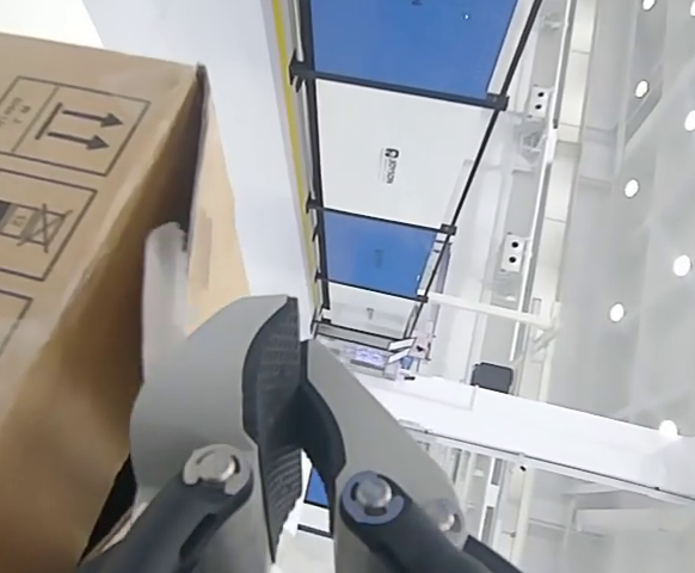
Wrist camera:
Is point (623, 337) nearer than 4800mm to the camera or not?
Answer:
no
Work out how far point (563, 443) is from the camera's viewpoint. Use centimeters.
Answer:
795.0cm
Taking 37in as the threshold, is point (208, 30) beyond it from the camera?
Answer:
yes
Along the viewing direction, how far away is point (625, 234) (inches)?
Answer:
405.1in
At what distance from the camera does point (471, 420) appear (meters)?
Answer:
7.999m
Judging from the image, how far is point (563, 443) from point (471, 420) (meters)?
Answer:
1.283m
